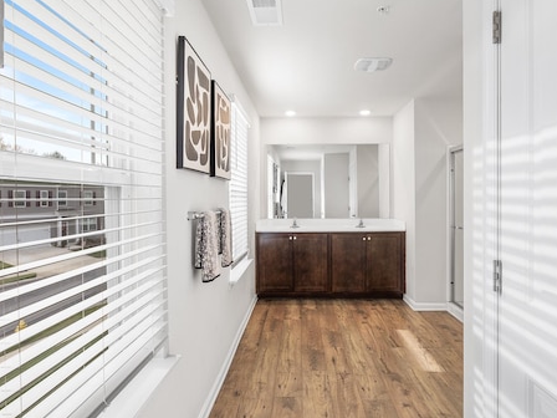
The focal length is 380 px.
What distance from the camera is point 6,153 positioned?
2.74 feet

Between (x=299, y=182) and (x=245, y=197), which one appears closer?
(x=245, y=197)

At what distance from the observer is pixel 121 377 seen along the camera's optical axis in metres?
1.42

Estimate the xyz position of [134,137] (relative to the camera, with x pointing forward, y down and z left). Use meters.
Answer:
(1.49, -0.27, 0.55)

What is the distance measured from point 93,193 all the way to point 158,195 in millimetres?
399

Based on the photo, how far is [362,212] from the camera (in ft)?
17.4

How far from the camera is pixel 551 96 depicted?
3.16ft

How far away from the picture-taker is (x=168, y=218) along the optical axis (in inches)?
67.9

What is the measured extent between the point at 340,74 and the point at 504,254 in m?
2.66

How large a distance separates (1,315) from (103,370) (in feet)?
1.62

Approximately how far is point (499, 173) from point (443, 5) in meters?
1.54

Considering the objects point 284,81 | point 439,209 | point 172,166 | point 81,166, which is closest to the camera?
point 81,166

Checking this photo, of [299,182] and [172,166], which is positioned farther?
[299,182]

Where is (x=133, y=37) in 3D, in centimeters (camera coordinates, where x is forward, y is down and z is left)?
(143, -63, 53)

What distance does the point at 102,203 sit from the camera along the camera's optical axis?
132 centimetres

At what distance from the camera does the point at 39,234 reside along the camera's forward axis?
97cm

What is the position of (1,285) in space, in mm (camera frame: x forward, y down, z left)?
(836, 158, 575)

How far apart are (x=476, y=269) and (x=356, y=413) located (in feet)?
4.76

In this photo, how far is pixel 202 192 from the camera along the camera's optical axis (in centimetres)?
231

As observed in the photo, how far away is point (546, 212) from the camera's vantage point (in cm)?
100

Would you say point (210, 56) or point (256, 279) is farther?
point (256, 279)

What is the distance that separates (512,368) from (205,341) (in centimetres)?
169

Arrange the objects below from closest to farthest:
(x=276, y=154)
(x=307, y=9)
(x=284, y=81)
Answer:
(x=307, y=9) → (x=284, y=81) → (x=276, y=154)
